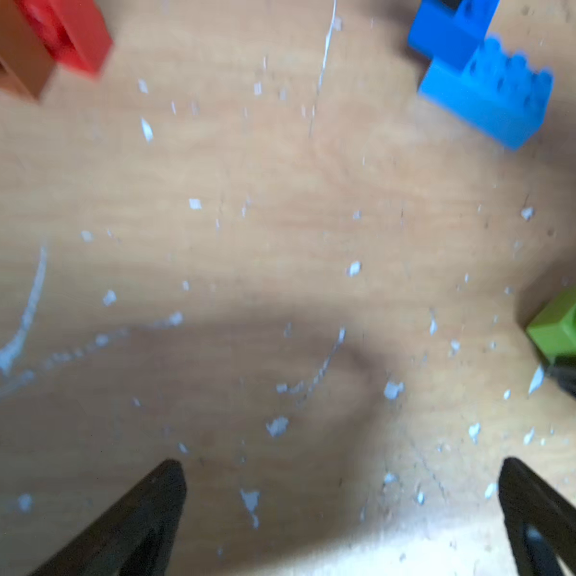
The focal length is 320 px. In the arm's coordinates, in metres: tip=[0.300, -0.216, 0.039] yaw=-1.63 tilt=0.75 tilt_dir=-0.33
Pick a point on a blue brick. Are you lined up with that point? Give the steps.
Blue brick: at (451, 29)
Going straight down, the gripper lands at: (313, 450)
Gap right in the image ≈ 0.054 m
Gap up in the image ≈ 0.166 m
Image right, in the arm's axes = (cos(yaw), sin(yaw)) = (cos(-1.63), sin(-1.63)) = (-0.059, -0.998)
Image up, in the arm's axes = (-sin(yaw), cos(yaw)) = (0.998, -0.059)
Move = gap right × image right + gap up × image up = 0.054 × (-0.059, -0.998) + 0.166 × (0.998, -0.059) = (0.162, -0.064) m
New position = tip + move = (0.300, -0.216) + (0.162, -0.064) = (0.462, -0.280) m
Distance to move = √(0.162² + (-0.064)²) = 0.174 m
Lined up (within 0.02 m)? 0.174 ≥ 0.02, so no
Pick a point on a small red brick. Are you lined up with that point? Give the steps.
Small red brick: at (77, 29)
Going straight down, the gripper lands at: (313, 450)
Gap right in the image ≈ -0.097 m
Gap up in the image ≈ 0.150 m
Image right, in the arm's axes = (cos(yaw), sin(yaw)) = (cos(-1.63), sin(-1.63)) = (-0.059, -0.998)
Image up, in the arm's axes = (-sin(yaw), cos(yaw)) = (0.998, -0.059)
Move = gap right × image right + gap up × image up = -0.097 × (-0.059, -0.998) + 0.150 × (0.998, -0.059) = (0.155, 0.088) m
New position = tip + move = (0.300, -0.216) + (0.155, 0.088) = (0.455, -0.128) m
Distance to move = √(0.155² + 0.088²) = 0.178 m
Lined up (within 0.02 m)? 0.178 ≥ 0.02, so no
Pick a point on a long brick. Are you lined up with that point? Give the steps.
Long brick: at (485, 95)
Going straight down, the gripper lands at: (313, 450)
Gap right in the image ≈ 0.082 m
Gap up in the image ≈ 0.153 m
Image right, in the arm's axes = (cos(yaw), sin(yaw)) = (cos(-1.63), sin(-1.63)) = (-0.059, -0.998)
Image up, in the arm's axes = (-sin(yaw), cos(yaw)) = (0.998, -0.059)
Move = gap right × image right + gap up × image up = 0.082 × (-0.059, -0.998) + 0.153 × (0.998, -0.059) = (0.148, -0.091) m
New position = tip + move = (0.300, -0.216) + (0.148, -0.091) = (0.448, -0.307) m
Distance to move = √(0.148² + (-0.091)²) = 0.174 m
Lined up (within 0.02 m)? 0.174 ≥ 0.02, so no
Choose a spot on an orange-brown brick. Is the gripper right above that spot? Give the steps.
Orange-brown brick: at (16, 59)
Going straight down, the gripper lands at: (313, 450)
Gap right in the image ≈ -0.116 m
Gap up in the image ≈ 0.135 m
Image right, in the arm's axes = (cos(yaw), sin(yaw)) = (cos(-1.63), sin(-1.63)) = (-0.059, -0.998)
Image up, in the arm's axes = (-sin(yaw), cos(yaw)) = (0.998, -0.059)
Move = gap right × image right + gap up × image up = -0.116 × (-0.059, -0.998) + 0.135 × (0.998, -0.059) = (0.142, 0.108) m
New position = tip + move = (0.300, -0.216) + (0.142, 0.108) = (0.442, -0.108) m
Distance to move = √(0.142² + 0.108²) = 0.178 m
Lined up (within 0.02 m)? 0.178 ≥ 0.02, so no
